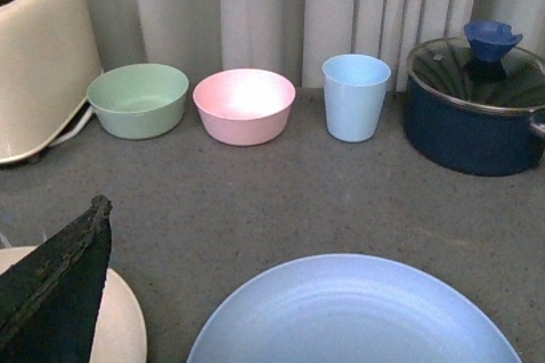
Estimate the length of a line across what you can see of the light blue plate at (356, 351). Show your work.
Real span ≈ 20.8 cm
Edges: (200, 335), (503, 335)
Apparent span = 503 - 200 = 303 px
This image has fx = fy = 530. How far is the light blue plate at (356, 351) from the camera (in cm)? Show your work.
Depth = focal length * real span / apparent span = 530 * 20.8 / 303 = 36.4 cm
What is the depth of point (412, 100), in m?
0.59
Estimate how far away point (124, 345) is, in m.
0.36
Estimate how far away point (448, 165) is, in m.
0.57
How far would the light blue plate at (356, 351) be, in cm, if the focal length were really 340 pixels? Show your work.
Depth = focal length * real span / apparent span = 340 * 20.8 / 303 = 23.3 cm
